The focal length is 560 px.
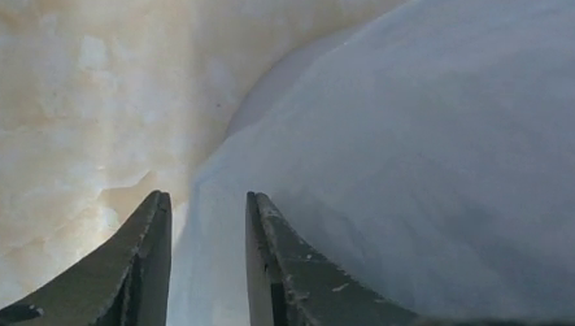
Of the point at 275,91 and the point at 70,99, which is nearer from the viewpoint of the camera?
the point at 70,99

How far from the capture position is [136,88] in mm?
274

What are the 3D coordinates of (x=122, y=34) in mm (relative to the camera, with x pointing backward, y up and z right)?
(-268, 64, -82)

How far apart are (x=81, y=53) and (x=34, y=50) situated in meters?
0.02

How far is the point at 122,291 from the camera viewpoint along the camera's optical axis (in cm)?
8.3

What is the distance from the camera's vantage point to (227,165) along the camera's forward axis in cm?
28.3

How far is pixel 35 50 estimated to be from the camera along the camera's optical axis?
0.825 ft

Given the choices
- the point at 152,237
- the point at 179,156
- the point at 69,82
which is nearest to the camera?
the point at 152,237

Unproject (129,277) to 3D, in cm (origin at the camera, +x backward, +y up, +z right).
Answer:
(-8.8, -1.8, -2.5)

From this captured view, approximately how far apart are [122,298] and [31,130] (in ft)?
0.67

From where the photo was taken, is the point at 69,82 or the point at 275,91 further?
the point at 275,91

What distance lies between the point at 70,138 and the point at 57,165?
15 mm

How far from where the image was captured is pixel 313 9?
309 mm

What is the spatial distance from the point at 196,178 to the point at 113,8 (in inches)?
3.80

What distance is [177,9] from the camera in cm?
27.8

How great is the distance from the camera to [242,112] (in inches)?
11.74

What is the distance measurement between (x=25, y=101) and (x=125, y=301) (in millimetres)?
205

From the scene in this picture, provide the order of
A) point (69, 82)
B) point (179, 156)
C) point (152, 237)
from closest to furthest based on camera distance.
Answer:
1. point (152, 237)
2. point (69, 82)
3. point (179, 156)

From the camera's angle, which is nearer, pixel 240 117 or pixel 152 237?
pixel 152 237

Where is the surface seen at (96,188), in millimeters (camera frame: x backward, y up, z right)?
(-272, -13, -96)

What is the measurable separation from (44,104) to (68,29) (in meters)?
0.04

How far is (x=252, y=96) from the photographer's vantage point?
0.30m

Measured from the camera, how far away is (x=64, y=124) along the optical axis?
0.26m
